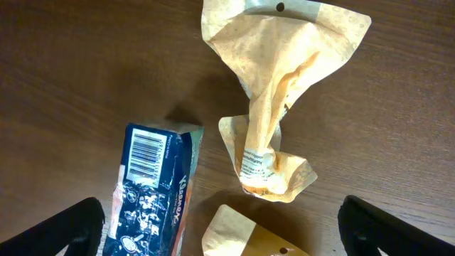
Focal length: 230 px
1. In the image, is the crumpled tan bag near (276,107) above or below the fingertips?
above
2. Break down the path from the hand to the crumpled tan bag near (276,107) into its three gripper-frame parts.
right: 4.2 cm, up: 0.3 cm, forward: 11.3 cm
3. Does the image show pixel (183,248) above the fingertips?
no
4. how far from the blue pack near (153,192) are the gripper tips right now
11.9 cm
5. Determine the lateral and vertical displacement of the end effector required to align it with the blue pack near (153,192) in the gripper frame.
left: 6.2 cm, down: 6.2 cm
